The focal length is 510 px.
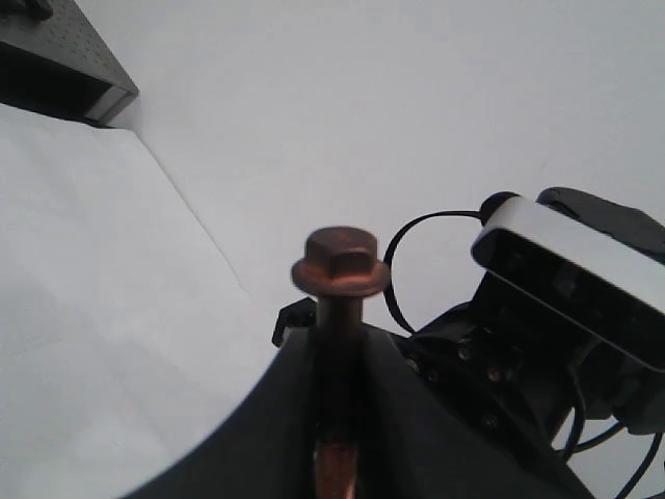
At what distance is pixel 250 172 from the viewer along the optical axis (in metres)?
0.822

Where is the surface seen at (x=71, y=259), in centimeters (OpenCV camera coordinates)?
(-26.3, 3.2, 51.9)

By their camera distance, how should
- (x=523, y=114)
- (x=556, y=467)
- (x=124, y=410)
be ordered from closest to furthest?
(x=556, y=467), (x=124, y=410), (x=523, y=114)

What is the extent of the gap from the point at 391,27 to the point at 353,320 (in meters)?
0.737

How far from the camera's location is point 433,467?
66 millimetres

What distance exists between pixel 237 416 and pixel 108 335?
1.523 ft

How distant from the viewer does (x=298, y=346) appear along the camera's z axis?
10.3 cm

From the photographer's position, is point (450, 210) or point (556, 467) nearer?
point (556, 467)

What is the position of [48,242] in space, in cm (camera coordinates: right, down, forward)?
(-28.0, 1.5, 50.9)

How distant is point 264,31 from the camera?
809 millimetres

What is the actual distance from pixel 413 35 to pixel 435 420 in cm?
75.1

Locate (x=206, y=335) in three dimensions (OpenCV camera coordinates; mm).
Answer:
(-157, 133, 634)

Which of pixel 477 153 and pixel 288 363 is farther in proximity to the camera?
pixel 477 153

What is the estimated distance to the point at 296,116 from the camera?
2.630 feet

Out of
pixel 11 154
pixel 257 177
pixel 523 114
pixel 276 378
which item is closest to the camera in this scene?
pixel 276 378

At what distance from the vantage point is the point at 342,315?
0.325 ft

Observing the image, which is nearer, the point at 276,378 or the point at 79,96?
the point at 276,378

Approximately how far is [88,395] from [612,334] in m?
0.403

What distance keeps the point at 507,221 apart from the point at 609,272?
0.037 metres

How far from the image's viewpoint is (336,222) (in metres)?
0.789

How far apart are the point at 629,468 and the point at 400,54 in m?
0.624

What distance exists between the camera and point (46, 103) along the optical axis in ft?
2.390

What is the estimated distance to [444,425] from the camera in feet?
0.254
